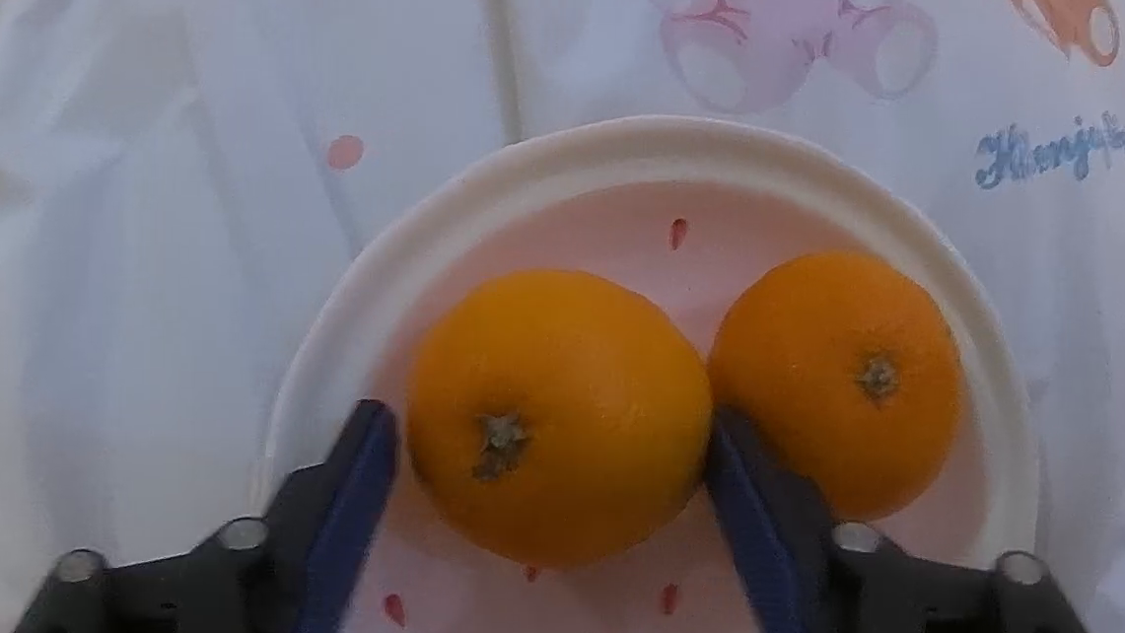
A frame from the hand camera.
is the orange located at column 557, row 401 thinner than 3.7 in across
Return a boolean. true
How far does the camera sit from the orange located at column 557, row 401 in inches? 3.8 in
